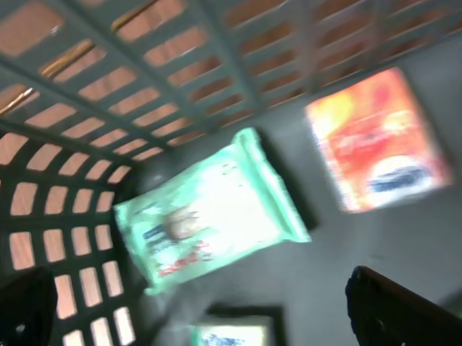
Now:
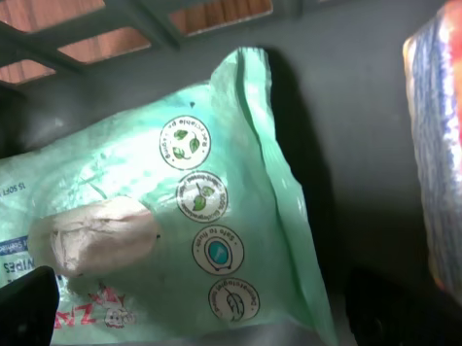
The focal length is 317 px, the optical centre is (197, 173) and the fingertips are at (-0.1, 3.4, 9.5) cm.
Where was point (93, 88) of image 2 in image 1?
[176, 157]
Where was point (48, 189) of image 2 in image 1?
[168, 201]
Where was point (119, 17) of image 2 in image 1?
[195, 126]
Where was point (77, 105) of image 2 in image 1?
[168, 166]
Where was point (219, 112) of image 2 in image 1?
[238, 154]
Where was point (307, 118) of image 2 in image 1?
[276, 152]
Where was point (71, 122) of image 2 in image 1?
[166, 175]
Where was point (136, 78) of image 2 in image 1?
[197, 148]
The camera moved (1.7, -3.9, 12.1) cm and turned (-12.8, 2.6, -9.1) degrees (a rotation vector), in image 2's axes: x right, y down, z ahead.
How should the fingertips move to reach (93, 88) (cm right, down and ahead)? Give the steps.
Same point in image 1: (176, 157)
Lens distortion: small
Without the rotation = (176, 157) rotated by (12.8, -2.6, 9.1) degrees = (169, 80)
Shift in x = 169 - 93 = 76 px
Pixels from centre = 169 - 197 = -28 px
Depth = (focal length * move right - pixels from centre * move ahead) / shift = (317 * 1.7 - (-28) * 12.1) / 76 = (538.9 - (-338.8)) / 76 = 877.7 / 76 = 11.5 cm
Right of the camera = (x - centre x) * depth / focal length = (93 - 197) * 11.5 / 317 = -3.8 cm
Down from the camera = (y - centre y) * depth / focal length = (88 - 173) * 11.5 / 317 = -3.1 cm
From the fingertips = (right, down, depth) - fingertips = (-3.8, -3.1, 11.5) - (-0.1, 3.4, 9.5) = (-3.7, -6.5, 2.0) cm
Would the fingertips close on that exact spot? no
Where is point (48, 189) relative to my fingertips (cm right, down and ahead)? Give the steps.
Same point in image 1: (168, 201)
Lens distortion: small
Without the rotation = (168, 201) rotated by (12.8, -2.6, 9.1) degrees = (155, 124)
Shift in x = 155 - 48 = 107 px
Pixels from centre = 155 - 197 = -42 px
Depth = (focal length * move right - pixels from centre * move ahead) / shift = (317 * 1.7 - (-42) * 12.1) / 107 = (538.9 - (-508.2)) / 107 = 1047.1 / 107 = 9.8 cm
Right of the camera = (x - centre x) * depth / focal length = (48 - 197) * 9.8 / 317 = -4.6 cm
Down from the camera = (y - centre y) * depth / focal length = (189 - 173) * 9.8 / 317 = 0.5 cm
From the fingertips = (right, down, depth) - fingertips = (-4.6, 0.5, 9.8) - (-0.1, 3.4, 9.5) = (-4.5, -2.9, 0.3) cm
Would the fingertips close on that exact spot? no
